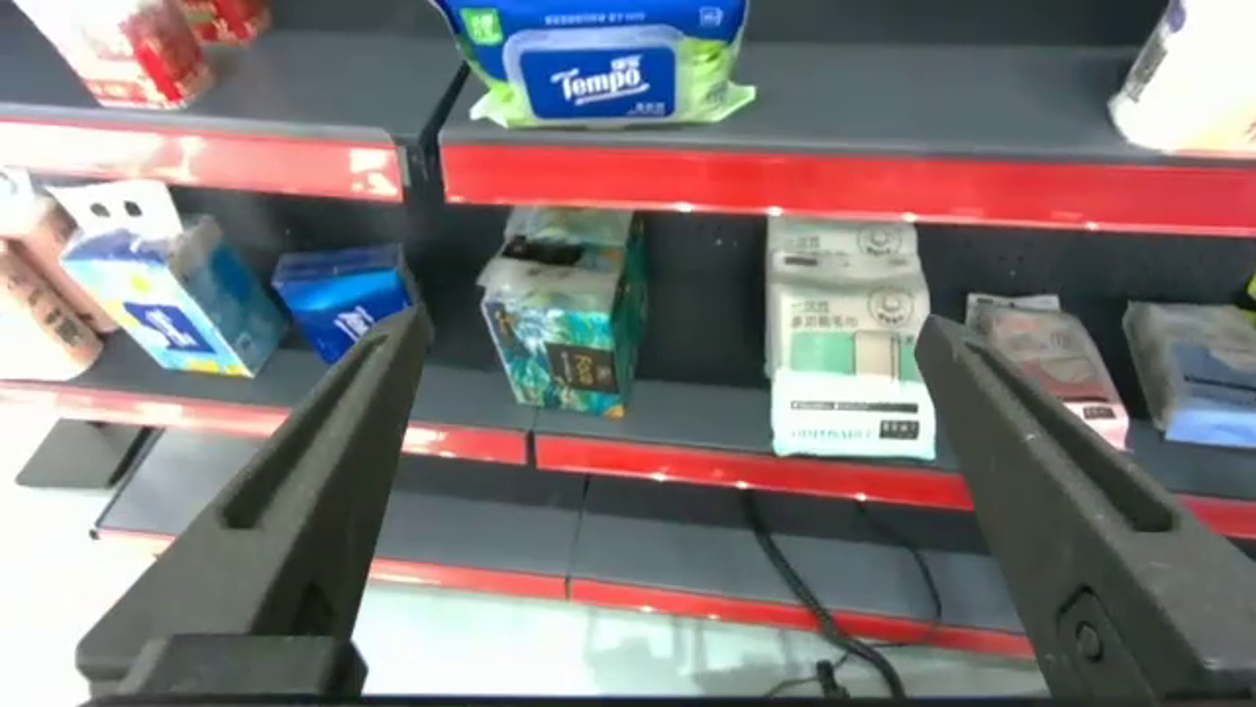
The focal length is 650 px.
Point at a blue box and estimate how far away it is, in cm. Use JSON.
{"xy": [342, 287], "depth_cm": 66.6}
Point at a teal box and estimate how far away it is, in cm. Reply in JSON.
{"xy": [177, 287], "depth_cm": 62.7}
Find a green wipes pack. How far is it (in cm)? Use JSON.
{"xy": [609, 61], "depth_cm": 36.8}
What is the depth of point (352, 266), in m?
0.676
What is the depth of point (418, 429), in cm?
70.2
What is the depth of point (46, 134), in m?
0.444
